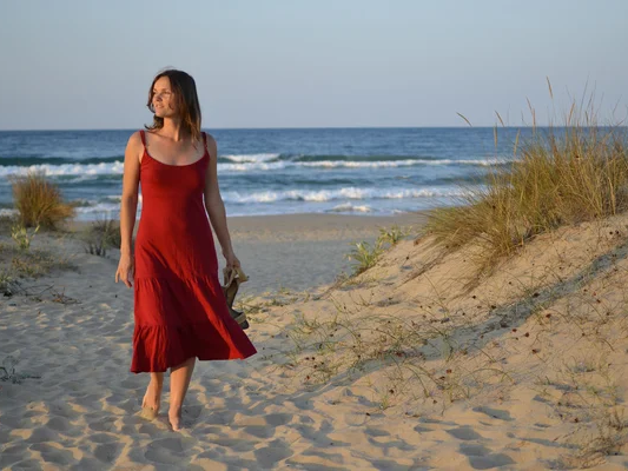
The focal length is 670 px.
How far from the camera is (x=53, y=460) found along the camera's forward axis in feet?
10.7

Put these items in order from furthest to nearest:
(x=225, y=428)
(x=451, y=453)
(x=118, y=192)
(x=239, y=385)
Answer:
(x=118, y=192), (x=239, y=385), (x=225, y=428), (x=451, y=453)

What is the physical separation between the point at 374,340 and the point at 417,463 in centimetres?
173

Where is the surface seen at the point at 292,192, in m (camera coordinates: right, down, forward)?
(-0.76, -1.55, 24.02)

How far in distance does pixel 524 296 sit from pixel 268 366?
6.32 feet

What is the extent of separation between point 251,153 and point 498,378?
125 feet

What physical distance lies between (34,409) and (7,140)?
51.9 metres

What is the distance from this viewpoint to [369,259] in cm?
710

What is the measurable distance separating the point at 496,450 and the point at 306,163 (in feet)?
110

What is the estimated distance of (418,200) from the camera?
21171 mm

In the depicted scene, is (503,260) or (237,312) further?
(503,260)

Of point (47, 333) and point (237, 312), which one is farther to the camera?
point (47, 333)

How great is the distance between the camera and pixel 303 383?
4.39m

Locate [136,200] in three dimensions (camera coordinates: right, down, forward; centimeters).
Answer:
(-95, -19, 358)

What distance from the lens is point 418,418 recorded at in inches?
142

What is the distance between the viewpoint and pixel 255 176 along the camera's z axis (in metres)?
29.8

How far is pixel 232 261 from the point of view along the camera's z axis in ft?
12.4

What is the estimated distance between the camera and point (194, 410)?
404 cm

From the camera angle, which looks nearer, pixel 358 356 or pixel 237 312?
pixel 237 312

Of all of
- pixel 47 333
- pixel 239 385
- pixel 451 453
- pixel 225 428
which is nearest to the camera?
pixel 451 453

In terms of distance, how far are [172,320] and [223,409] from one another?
815mm

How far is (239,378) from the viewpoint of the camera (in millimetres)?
4695

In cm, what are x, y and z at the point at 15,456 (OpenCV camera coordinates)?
(-145, 108, 328)
